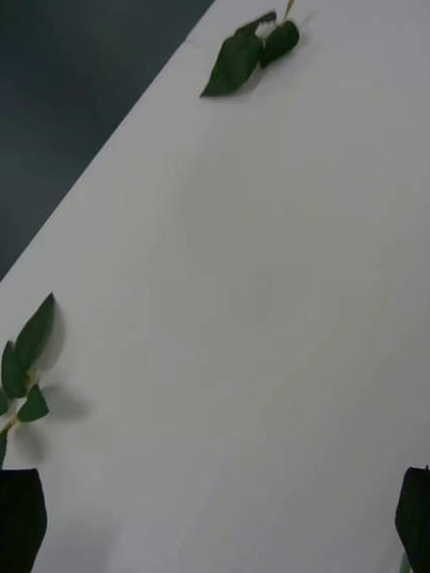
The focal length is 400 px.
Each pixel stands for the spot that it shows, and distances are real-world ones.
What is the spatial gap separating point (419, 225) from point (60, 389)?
334 millimetres

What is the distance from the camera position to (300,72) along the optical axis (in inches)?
14.23

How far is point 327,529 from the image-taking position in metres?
0.266

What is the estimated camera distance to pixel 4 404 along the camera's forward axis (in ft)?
1.237

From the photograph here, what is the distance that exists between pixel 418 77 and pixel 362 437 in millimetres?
288

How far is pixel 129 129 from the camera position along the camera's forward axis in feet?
1.369

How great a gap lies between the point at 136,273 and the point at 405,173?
242 mm

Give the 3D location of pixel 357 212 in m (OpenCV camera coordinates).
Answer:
(0.112, -0.059, 0.312)

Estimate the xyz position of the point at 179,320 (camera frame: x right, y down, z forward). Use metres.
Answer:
(-0.030, 0.029, 0.343)

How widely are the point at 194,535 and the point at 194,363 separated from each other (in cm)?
12.6

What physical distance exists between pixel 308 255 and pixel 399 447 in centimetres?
15.1

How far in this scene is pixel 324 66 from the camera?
0.354 m

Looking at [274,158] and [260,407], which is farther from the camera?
[274,158]

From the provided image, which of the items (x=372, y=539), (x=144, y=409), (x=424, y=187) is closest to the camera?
(x=372, y=539)

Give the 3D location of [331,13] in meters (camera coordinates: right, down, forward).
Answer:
(0.109, -0.255, 0.365)

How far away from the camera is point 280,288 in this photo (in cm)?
31.8

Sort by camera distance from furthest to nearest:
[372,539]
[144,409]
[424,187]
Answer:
[144,409], [424,187], [372,539]

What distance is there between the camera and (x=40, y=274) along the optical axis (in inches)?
16.20

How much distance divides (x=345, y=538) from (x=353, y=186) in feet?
0.837

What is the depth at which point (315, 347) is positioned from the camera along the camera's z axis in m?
0.298

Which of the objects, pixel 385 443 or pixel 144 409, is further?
pixel 144 409

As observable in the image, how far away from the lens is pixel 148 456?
322 mm

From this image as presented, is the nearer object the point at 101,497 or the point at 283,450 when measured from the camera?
the point at 283,450
